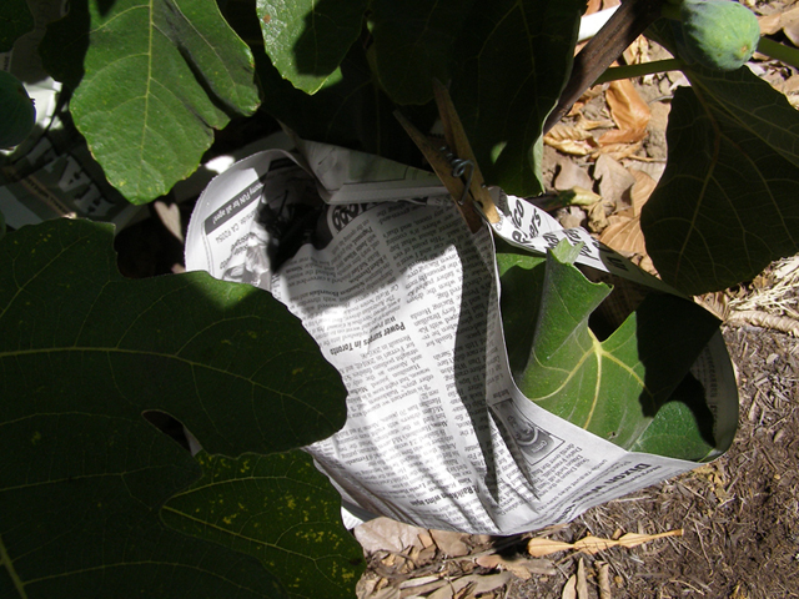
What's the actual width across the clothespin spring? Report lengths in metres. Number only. 0.011
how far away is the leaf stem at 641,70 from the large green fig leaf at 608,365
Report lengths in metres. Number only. 0.157
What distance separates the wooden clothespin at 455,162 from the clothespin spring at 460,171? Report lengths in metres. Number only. 0.005
